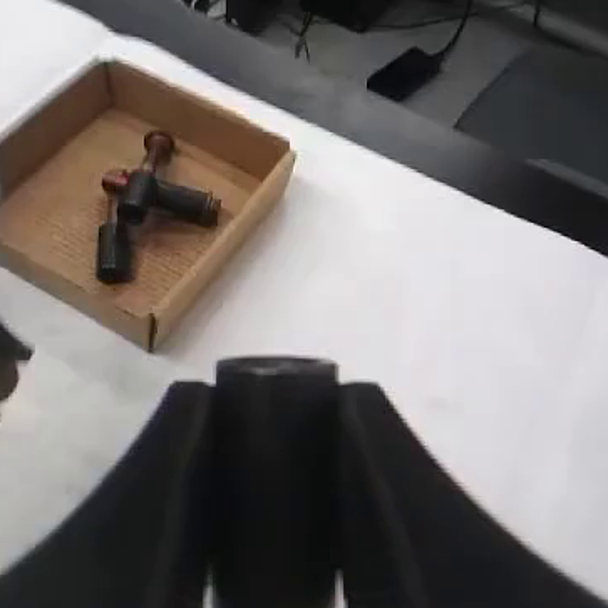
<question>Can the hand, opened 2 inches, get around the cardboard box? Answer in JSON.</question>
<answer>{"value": false}</answer>
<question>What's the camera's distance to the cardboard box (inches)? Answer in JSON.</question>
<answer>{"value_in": 21.8}</answer>
